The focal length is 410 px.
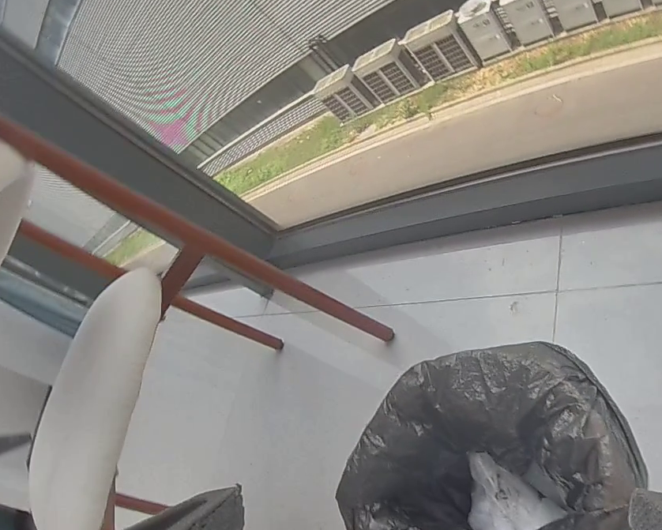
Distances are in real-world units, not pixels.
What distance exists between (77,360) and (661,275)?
82.8cm

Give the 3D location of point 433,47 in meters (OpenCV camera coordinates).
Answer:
(0.129, -0.305, 0.524)

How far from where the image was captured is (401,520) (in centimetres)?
32.3

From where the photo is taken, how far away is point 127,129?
3.040 ft

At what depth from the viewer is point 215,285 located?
1498 millimetres

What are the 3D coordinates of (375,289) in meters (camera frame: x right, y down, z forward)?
(0.091, 0.051, 0.850)

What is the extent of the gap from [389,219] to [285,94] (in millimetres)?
323

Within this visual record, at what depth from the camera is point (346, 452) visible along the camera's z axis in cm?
69.2

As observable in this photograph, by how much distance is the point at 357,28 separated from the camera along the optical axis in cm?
54.1

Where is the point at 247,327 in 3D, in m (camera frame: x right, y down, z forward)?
(-0.192, 0.139, 0.942)

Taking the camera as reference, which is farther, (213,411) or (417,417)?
(213,411)

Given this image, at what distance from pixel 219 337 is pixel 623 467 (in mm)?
1189

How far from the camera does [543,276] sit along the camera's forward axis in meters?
0.575

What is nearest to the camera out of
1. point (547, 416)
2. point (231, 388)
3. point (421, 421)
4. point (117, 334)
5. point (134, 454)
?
point (547, 416)

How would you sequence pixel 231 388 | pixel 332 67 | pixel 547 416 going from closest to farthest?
pixel 547 416, pixel 332 67, pixel 231 388

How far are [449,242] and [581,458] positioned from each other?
0.573 m

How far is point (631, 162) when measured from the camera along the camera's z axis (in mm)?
493

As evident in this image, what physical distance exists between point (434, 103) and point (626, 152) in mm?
312

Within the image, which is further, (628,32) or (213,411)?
(213,411)

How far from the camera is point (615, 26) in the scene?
14.98 inches

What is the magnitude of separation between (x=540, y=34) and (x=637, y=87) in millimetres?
157

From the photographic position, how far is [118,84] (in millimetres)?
821

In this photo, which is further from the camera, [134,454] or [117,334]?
[134,454]
